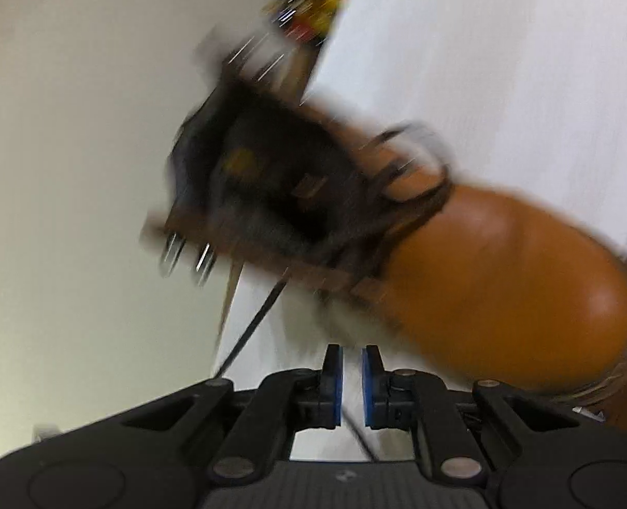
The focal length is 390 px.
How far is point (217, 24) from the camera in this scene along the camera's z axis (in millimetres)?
1472

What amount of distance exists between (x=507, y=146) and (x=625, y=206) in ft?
0.306

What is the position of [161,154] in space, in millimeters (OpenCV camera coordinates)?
(-645, -423, 1512)

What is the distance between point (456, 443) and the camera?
0.059 m

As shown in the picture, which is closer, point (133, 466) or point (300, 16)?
point (133, 466)

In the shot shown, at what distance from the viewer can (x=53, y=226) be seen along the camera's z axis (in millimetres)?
1301

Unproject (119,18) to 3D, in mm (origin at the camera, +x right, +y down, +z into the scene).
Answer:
(-824, -979, 1240)

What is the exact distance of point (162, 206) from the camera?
1.571 meters

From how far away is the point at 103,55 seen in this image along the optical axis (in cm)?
125.4

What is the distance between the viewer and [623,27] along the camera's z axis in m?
0.134

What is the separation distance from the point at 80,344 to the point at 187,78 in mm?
1239

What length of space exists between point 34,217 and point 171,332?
82.5 centimetres

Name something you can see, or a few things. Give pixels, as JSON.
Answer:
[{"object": "tan boot", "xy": [475, 279]}, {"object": "white table", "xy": [501, 45]}, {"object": "taut lace strand", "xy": [253, 325]}]

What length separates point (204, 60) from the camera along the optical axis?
149.9 cm

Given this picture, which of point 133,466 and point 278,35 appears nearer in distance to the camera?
point 133,466

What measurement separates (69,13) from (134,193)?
85.5cm

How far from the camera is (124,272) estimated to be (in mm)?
1528

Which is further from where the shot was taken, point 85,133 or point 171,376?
point 171,376
